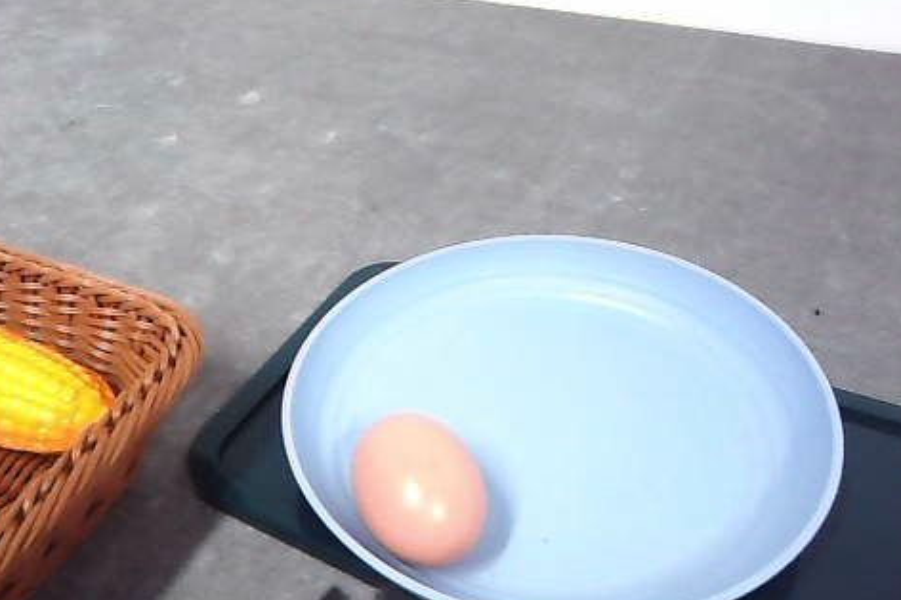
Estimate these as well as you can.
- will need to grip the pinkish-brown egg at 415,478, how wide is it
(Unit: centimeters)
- Roughly 5.3cm
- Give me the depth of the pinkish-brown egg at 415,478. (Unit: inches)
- Roughly 11.2in
